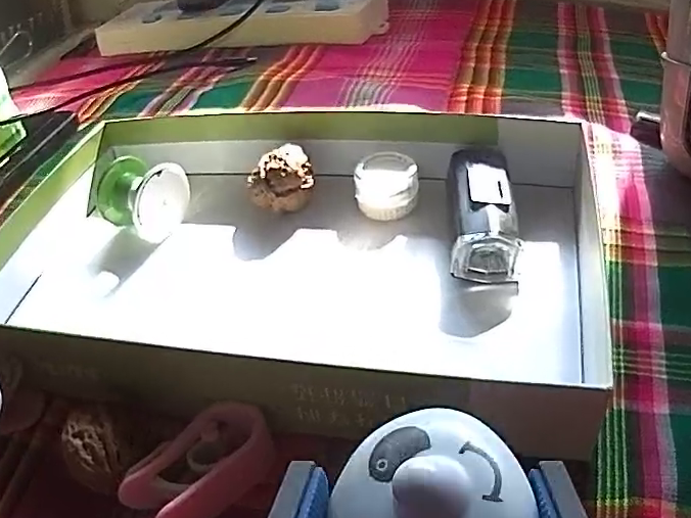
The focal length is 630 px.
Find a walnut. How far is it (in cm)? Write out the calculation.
Location: (279, 186)
Endpoints: (281, 145), (281, 212)
Apparent span = 212 - 145 = 67 px
True span ~ 2.9 cm
Depth = focal length * true span / apparent span = 630 * 2.9 / 67 = 27.3 cm
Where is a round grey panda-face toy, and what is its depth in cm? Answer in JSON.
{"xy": [432, 509], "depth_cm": 10.1}
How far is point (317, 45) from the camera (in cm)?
42.8
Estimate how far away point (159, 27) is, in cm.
44.7
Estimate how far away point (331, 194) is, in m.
0.28
